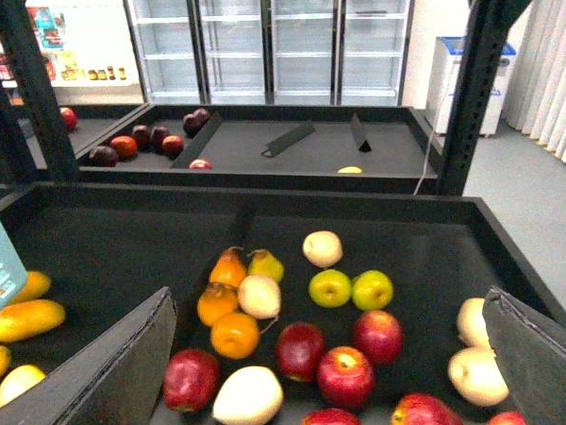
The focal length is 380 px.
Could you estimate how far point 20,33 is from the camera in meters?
0.914

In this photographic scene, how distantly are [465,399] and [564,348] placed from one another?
56.1 cm

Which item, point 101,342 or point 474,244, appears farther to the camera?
point 474,244

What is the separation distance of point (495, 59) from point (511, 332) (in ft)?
2.872

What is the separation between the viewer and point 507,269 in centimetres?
75.1

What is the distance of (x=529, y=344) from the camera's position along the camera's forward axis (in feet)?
0.267

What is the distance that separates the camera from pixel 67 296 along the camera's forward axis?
28.97 inches

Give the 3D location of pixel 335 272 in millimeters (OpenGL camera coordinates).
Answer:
(101, -116, -725)

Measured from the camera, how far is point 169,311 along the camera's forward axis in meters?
0.097

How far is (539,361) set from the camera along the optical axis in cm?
7.9

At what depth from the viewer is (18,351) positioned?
620mm

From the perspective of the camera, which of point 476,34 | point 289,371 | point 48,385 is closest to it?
point 48,385

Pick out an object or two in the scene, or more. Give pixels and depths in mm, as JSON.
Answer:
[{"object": "mango", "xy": [26, 318], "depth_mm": 626}]

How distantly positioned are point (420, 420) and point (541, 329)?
451mm

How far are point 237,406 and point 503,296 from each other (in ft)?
1.565

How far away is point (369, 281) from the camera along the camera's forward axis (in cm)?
70.2

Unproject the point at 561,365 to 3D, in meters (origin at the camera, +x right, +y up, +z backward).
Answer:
(0.056, -0.031, -0.074)

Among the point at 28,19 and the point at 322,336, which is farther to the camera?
the point at 28,19
